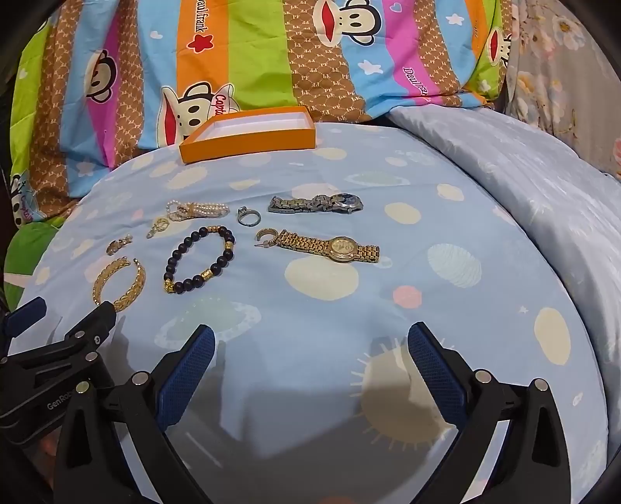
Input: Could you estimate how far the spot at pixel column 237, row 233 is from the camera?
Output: Looks like 0.196 metres.
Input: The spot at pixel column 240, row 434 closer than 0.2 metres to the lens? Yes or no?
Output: yes
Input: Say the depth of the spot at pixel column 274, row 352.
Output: I'd estimate 0.125 metres.
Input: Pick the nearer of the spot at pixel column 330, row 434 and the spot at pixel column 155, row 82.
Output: The spot at pixel column 330, row 434 is closest.
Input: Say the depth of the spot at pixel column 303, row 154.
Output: Roughly 0.304 metres.
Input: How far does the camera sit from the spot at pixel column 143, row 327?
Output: 0.134 metres or so.
